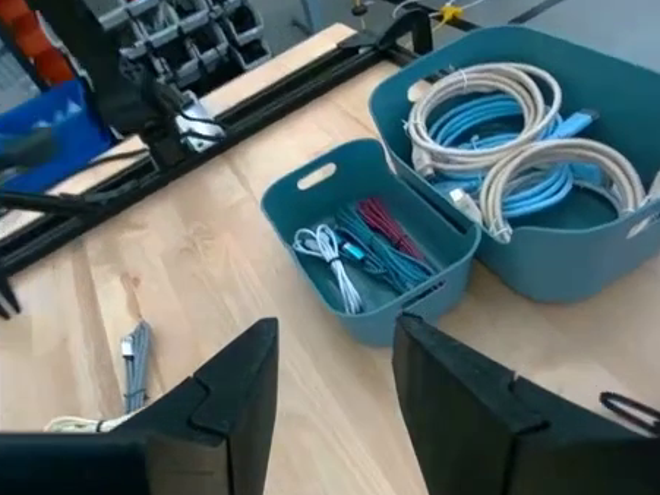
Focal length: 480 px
Q1. Tell me which of the spot at pixel <217, 340> and the spot at pixel <467, 481> is more distant from the lens. Use a full sentence.
A1. Between the spot at pixel <217, 340> and the spot at pixel <467, 481>, the greater distance from the camera belongs to the spot at pixel <217, 340>.

Q2. is the camera less than 28 cm away from the spot at pixel <95, 237>
(Y/N)
A2. N

Q3. Please determine how far apart the spot at pixel <423, 157> and the spot at pixel <217, 340> are. Use a full sentence.
A3. The spot at pixel <217, 340> lies at a distance from the spot at pixel <423, 157> of about 28.2 cm.

Q4. quick q: the spot at pixel <565, 295> farther from cam than the spot at pixel <423, 157>? (Y/N)
A4. N

